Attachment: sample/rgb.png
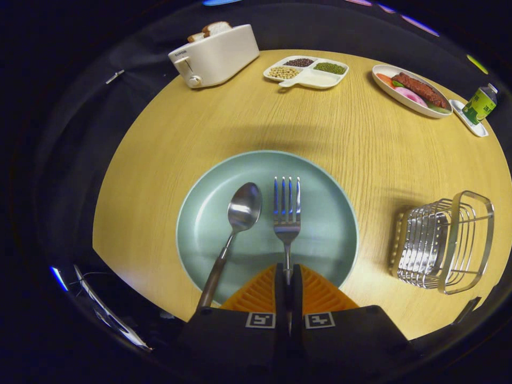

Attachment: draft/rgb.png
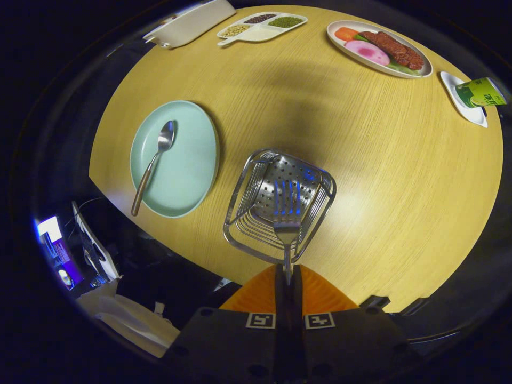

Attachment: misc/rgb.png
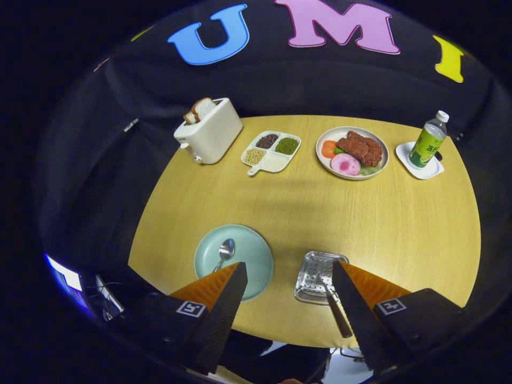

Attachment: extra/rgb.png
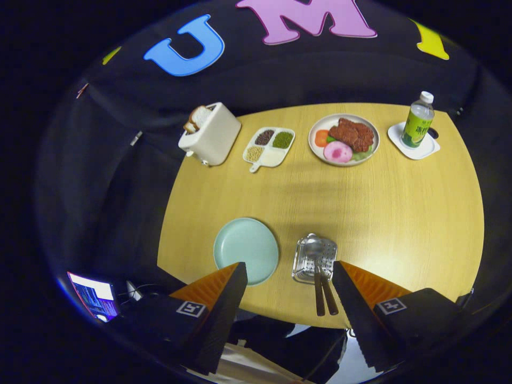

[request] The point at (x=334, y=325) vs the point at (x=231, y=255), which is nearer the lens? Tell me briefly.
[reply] The point at (x=334, y=325) is closer to the camera.
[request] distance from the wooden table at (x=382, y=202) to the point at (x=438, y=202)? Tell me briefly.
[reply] They're about 15.7 centimeters apart.
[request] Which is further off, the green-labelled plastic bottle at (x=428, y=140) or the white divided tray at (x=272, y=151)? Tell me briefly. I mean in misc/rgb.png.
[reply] The white divided tray is farther.
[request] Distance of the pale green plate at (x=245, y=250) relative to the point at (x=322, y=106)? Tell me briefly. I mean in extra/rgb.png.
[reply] 60.8 centimeters or so.
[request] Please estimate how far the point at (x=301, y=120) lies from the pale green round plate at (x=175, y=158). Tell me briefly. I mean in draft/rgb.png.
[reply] The distance is about 20.5 centimeters.
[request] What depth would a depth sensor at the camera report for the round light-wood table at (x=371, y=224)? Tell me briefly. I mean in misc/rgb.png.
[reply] About 30.2 centimeters.
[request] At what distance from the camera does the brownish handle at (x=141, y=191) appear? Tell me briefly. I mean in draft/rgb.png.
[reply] Roughly 27.6 centimeters.
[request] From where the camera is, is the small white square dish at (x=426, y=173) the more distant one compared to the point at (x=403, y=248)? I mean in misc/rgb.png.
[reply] yep
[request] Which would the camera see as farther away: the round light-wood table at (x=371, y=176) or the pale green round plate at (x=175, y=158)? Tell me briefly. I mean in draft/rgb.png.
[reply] I think the pale green round plate.
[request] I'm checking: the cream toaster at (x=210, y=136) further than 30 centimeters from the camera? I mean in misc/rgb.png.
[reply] yep
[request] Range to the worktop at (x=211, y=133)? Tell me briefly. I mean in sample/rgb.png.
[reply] Roughly 26.2 centimeters from the viewpoint.
